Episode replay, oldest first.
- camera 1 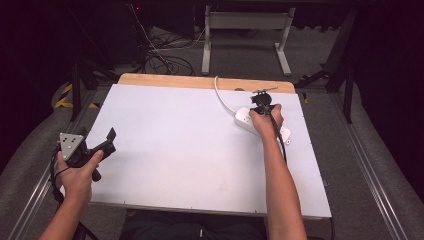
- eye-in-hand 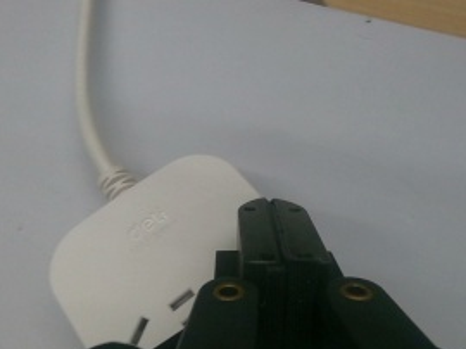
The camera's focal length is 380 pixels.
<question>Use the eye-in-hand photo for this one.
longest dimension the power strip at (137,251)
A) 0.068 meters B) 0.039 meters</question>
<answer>A</answer>
